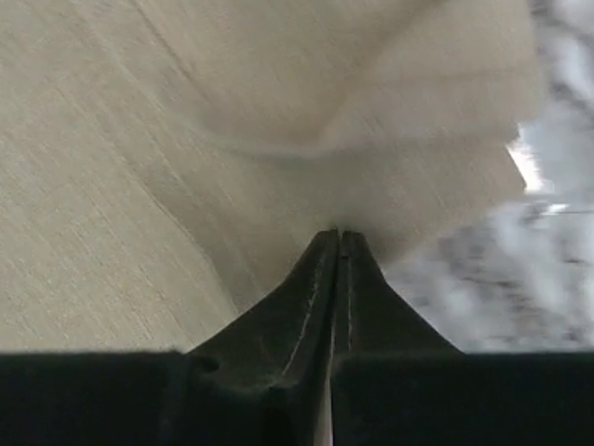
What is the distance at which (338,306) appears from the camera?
0.100m

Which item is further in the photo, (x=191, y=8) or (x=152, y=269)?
(x=152, y=269)

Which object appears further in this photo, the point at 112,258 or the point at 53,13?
the point at 112,258

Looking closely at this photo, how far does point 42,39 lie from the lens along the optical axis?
0.457 ft

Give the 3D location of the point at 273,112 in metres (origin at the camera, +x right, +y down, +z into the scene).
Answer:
(-0.005, -0.026, 0.146)

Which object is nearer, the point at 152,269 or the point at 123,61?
the point at 123,61

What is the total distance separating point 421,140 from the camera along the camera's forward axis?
0.473 ft

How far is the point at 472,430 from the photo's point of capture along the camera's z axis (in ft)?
0.104

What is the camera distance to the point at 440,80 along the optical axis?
0.138 metres

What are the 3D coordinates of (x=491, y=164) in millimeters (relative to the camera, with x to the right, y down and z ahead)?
(48, -14, 149)

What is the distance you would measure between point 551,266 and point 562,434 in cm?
14.4

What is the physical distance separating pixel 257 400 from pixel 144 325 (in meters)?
0.131

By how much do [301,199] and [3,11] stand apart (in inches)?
3.05

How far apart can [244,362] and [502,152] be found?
0.096 metres

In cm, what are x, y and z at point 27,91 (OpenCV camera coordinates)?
(-6.0, -3.0, 14.4)

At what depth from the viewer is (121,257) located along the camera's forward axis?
16.1cm

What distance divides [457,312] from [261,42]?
0.296 feet

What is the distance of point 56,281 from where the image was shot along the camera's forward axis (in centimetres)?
16.4

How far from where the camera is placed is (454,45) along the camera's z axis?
0.442ft

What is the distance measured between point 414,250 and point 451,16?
6.0cm

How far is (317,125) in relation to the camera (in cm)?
14.7
